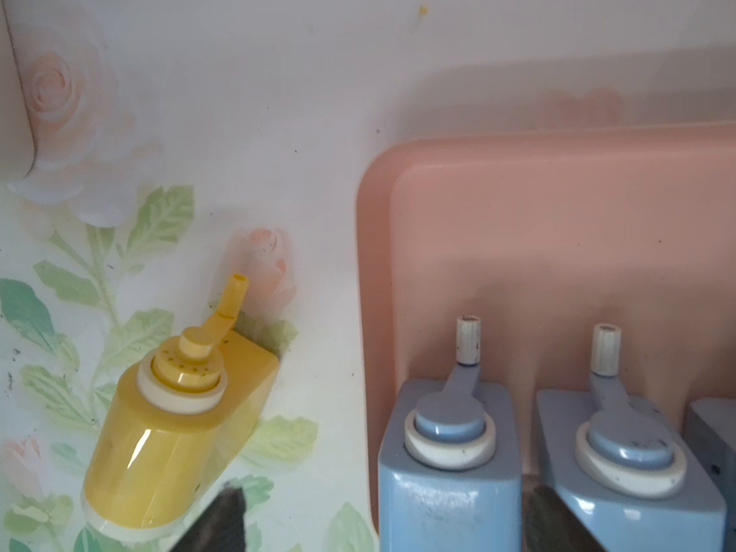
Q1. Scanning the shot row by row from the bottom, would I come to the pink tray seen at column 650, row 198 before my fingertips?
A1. no

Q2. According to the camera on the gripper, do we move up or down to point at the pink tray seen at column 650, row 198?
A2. up

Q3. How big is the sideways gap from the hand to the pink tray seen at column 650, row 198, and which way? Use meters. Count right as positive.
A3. 0.119

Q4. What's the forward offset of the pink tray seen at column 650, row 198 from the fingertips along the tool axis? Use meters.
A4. 0.126

